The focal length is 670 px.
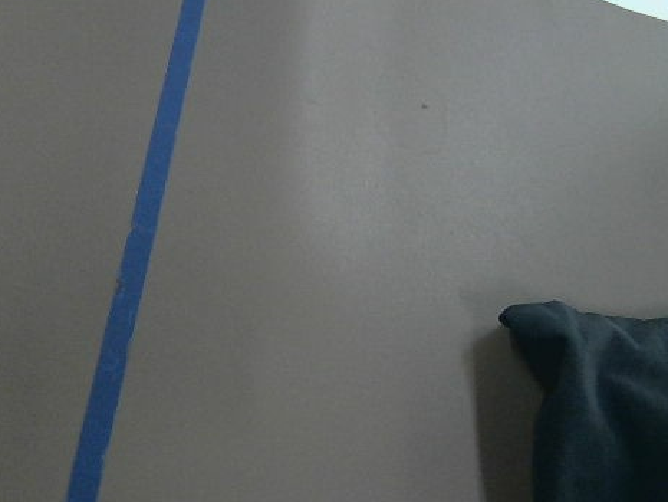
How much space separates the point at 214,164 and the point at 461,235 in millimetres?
119

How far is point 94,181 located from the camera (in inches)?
10.93

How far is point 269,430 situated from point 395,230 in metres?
0.107

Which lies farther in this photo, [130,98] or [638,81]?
[638,81]

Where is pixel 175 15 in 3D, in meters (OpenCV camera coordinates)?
(-0.074, -0.110, 0.320)

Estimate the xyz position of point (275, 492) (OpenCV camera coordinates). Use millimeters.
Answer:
(-22, 90, 250)

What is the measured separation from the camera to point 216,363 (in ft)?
0.862

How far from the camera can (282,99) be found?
0.318 metres

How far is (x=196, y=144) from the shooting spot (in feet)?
0.973

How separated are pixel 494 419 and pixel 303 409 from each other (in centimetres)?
8.4

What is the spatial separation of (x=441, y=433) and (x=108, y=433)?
0.129 metres

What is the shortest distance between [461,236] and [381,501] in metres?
0.126

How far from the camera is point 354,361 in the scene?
278 mm

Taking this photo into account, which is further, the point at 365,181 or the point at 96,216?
the point at 365,181

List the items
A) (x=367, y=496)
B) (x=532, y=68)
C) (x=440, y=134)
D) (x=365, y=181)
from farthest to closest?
(x=532, y=68)
(x=440, y=134)
(x=365, y=181)
(x=367, y=496)

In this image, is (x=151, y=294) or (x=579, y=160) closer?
(x=151, y=294)

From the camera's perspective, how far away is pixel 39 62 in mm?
292

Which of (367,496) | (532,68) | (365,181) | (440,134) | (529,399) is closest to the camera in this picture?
(367,496)

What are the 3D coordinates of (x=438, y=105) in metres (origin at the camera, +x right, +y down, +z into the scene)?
(0.054, -0.075, 0.343)

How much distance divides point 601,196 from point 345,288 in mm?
158

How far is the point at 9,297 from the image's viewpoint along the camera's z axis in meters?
0.253

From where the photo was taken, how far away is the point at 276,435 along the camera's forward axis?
10.16 inches

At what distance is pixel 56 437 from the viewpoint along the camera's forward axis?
0.783 ft
